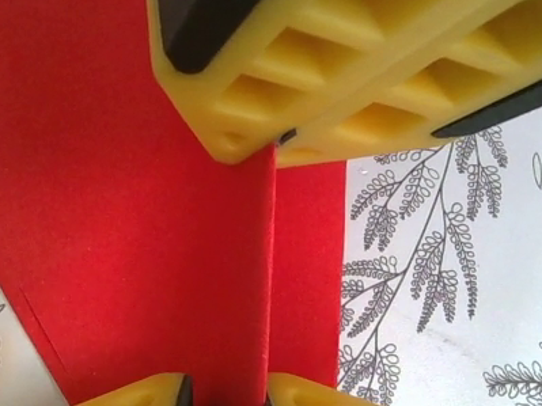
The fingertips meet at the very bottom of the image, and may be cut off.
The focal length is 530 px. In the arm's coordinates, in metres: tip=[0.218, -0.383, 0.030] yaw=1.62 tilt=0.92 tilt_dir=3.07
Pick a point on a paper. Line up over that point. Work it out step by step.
Paper: at (87, 148)
Going straight down, the gripper lands at: (224, 396)
Gap right in the image ≈ -0.029 m
Gap up in the image ≈ 0.055 m
Image right, in the arm's axes = (cos(yaw), sin(yaw)) = (cos(1.62), sin(1.62)) = (-0.049, 0.999)
Image up, in the arm's axes = (-sin(yaw), cos(yaw)) = (-0.999, -0.049)
Move = gap right × image right + gap up × image up = -0.029 × (-0.049, 0.999) + 0.055 × (-0.999, -0.049) = (-0.054, -0.032) m
New position = tip + move = (0.218, -0.383) + (-0.054, -0.032) = (0.164, -0.415) m
Distance to move = √((-0.054)² + (-0.032)²) = 0.063 m
Lined up before the move (within 0.02 m)? 0.063 ≥ 0.02, so no
